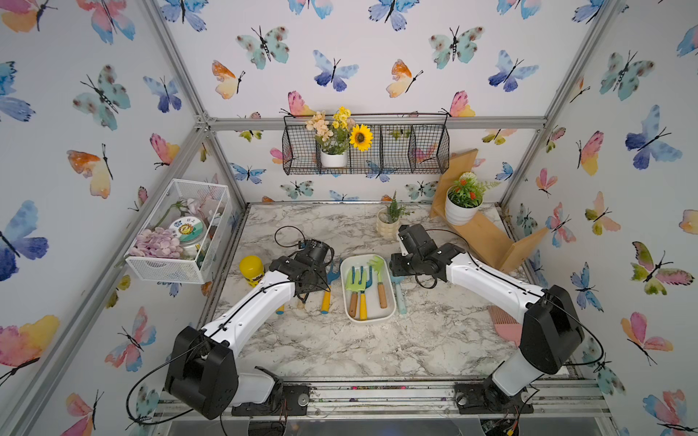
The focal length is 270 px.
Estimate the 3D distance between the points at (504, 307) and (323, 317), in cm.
57.6
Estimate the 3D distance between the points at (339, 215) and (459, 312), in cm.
60.9
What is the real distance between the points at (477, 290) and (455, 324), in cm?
39.3
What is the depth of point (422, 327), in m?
0.885
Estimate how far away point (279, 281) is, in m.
0.547
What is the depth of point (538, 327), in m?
0.436
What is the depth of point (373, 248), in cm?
108.3
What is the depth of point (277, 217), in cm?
118.9
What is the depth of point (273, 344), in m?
0.852
